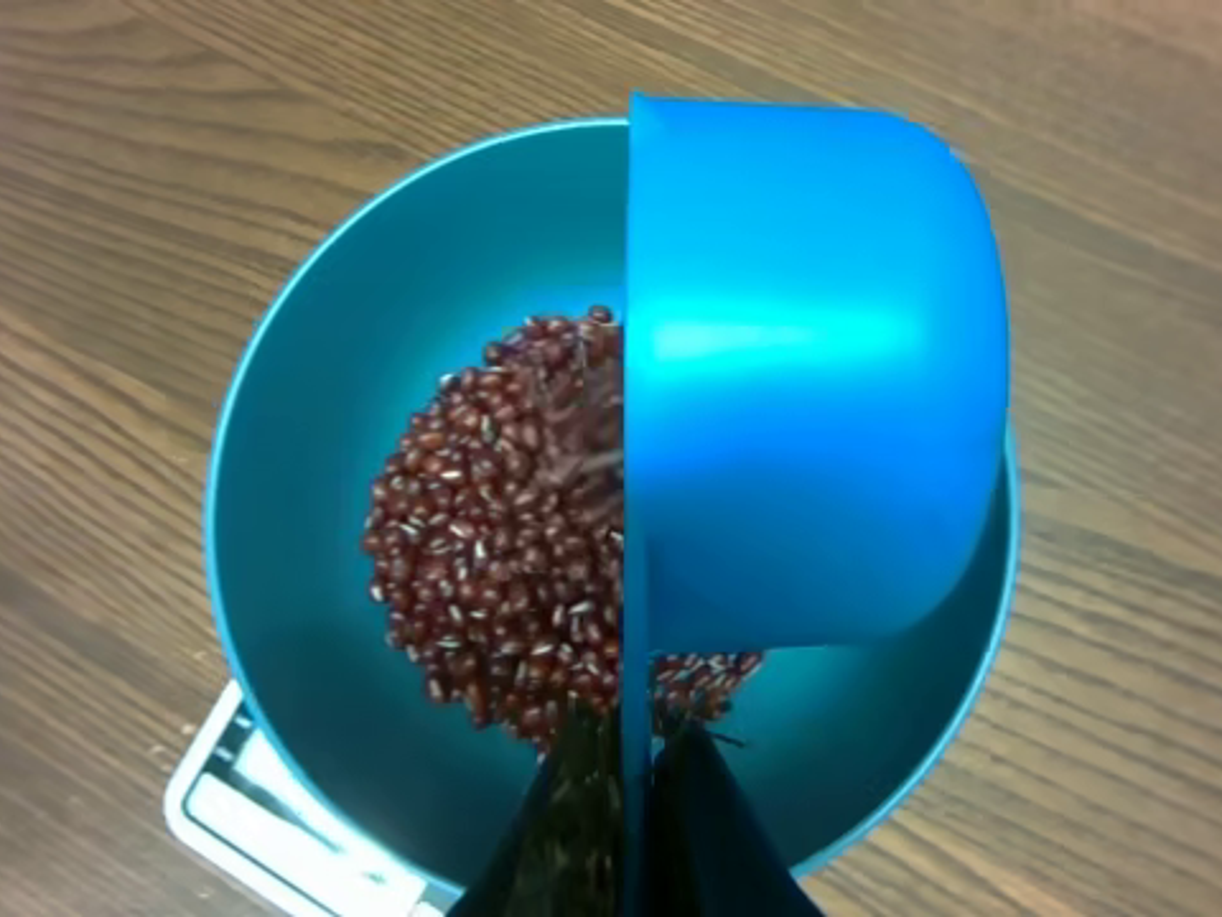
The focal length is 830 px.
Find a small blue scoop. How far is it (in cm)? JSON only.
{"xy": [813, 284], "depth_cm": 9.4}
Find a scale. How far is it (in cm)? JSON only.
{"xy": [248, 818], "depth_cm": 23.5}
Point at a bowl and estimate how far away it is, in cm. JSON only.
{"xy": [487, 243], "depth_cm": 20.9}
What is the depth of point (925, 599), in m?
0.11
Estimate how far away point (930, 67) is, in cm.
30.9
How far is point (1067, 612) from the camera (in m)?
0.27
